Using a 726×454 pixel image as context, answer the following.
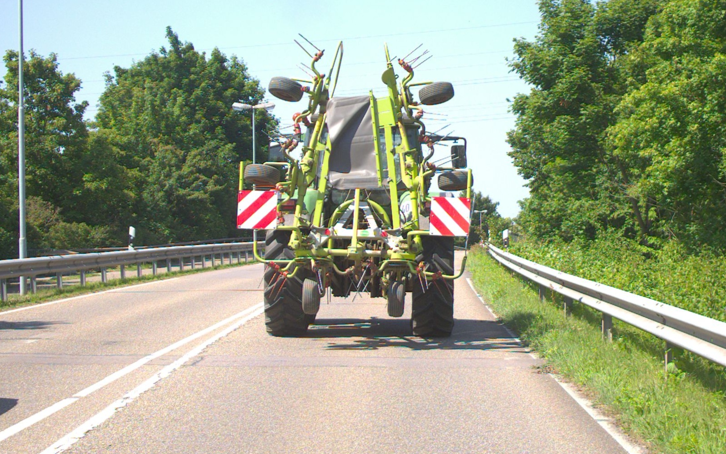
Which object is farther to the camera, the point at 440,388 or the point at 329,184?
the point at 329,184

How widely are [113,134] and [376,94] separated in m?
50.0

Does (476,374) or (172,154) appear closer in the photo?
(476,374)

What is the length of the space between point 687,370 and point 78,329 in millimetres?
9511

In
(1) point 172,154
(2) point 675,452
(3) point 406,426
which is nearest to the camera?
(2) point 675,452

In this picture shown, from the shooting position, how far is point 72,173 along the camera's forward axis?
6442cm

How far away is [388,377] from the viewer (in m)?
14.3

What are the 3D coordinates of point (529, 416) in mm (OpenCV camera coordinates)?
(1227, 1388, 11512)

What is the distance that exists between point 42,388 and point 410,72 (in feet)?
18.6

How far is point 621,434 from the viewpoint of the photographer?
10565 mm

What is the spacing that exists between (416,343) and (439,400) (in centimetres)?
571

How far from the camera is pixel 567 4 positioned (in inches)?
1663

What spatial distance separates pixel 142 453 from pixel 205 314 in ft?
42.9

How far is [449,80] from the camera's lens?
56.5 ft

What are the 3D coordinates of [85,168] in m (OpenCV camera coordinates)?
(-11.78, -2.46, 66.63)

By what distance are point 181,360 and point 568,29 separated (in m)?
27.8

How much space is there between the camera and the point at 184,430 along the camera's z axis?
10.8 metres

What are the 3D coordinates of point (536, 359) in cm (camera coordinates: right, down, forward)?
(180, 136, 1619)

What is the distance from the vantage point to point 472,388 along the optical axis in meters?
13.4

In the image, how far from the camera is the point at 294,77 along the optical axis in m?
17.3

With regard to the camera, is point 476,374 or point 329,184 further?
point 329,184

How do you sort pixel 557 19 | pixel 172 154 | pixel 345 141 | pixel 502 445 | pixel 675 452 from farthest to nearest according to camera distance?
pixel 172 154 → pixel 557 19 → pixel 345 141 → pixel 502 445 → pixel 675 452

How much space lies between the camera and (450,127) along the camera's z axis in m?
17.0
